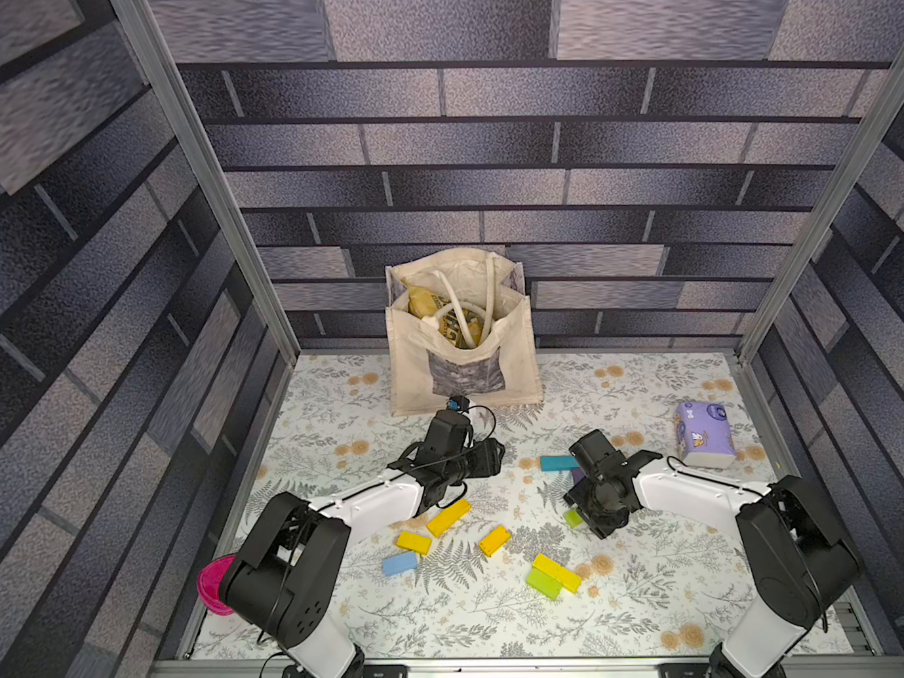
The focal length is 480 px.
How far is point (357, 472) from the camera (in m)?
1.016
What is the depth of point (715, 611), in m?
0.837
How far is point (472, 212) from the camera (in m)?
0.986
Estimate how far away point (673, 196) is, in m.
0.967
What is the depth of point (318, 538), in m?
0.472
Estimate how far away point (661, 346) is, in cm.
127.7
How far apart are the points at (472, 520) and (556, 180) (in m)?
0.691
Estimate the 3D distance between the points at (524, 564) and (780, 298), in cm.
85.3
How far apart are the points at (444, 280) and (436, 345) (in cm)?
16.6
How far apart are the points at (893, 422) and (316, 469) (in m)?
1.086
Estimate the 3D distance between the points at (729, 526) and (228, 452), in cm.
94.6
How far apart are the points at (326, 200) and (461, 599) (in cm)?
81.5
